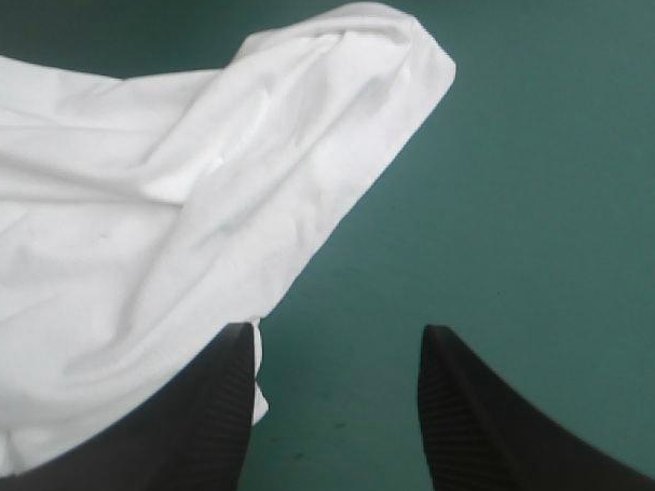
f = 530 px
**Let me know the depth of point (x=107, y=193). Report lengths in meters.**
About 0.355 m.

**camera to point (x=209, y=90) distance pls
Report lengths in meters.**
About 0.362 m.

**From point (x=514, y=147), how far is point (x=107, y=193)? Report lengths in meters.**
About 0.297 m.

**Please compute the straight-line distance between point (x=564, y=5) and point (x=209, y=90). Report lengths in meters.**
About 0.299 m.

